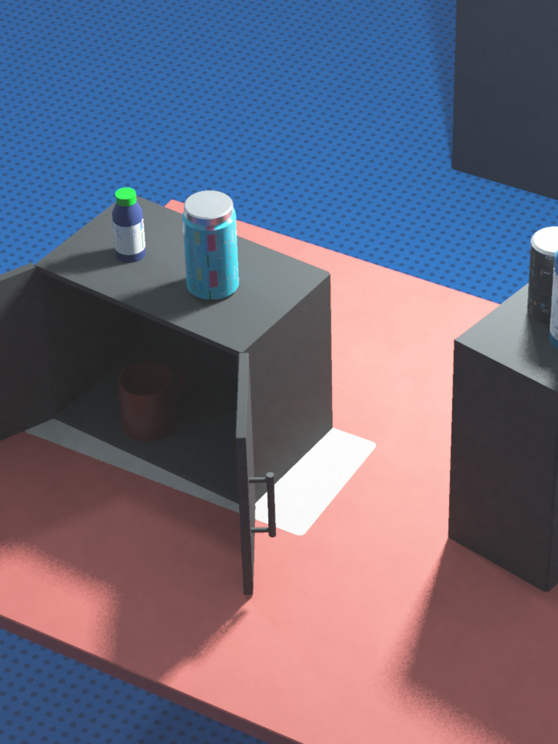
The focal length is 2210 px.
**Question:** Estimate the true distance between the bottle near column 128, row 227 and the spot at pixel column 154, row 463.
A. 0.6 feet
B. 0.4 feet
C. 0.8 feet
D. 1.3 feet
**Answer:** D

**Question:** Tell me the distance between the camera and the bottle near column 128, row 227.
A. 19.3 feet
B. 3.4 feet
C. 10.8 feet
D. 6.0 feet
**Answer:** C

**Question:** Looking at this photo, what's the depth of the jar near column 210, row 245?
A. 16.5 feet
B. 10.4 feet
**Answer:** B

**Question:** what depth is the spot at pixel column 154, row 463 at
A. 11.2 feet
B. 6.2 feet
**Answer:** A

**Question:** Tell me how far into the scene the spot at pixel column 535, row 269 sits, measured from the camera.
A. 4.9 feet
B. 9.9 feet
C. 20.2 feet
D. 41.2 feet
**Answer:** B

